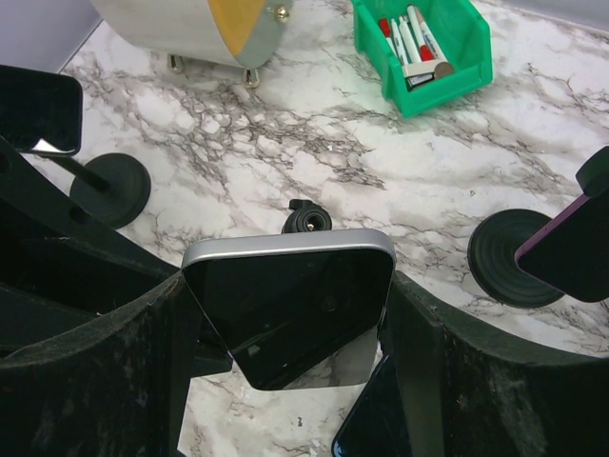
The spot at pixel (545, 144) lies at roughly 0.455 meters from the camera.
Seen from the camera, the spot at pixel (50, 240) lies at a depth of 0.143 meters.
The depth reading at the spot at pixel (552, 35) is 0.501 meters.
